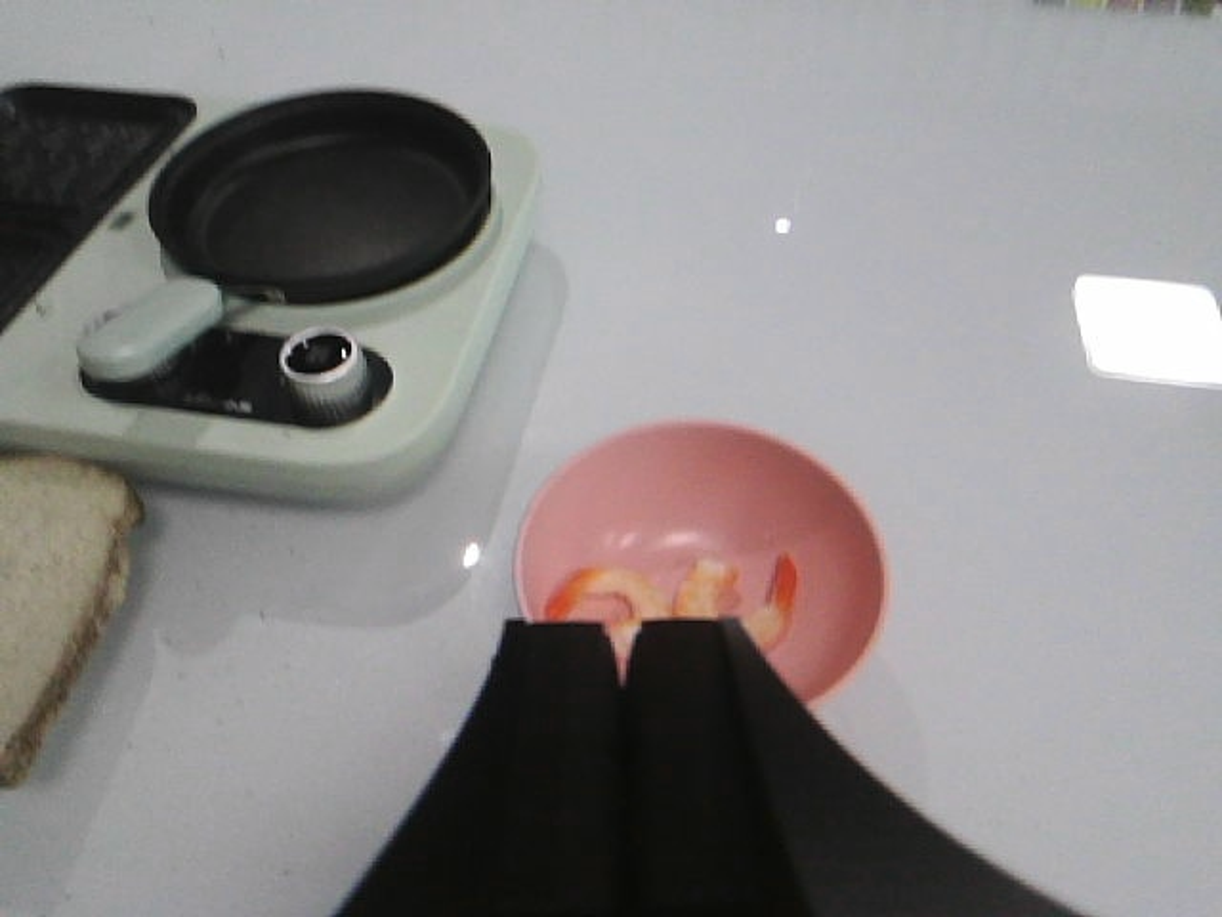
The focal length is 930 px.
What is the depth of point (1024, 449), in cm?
45.1
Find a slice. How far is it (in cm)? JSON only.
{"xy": [69, 511], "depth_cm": 39.4}
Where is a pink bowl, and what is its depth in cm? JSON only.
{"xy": [669, 495], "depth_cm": 39.6}
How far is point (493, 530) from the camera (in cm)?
42.2
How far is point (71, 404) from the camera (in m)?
0.398
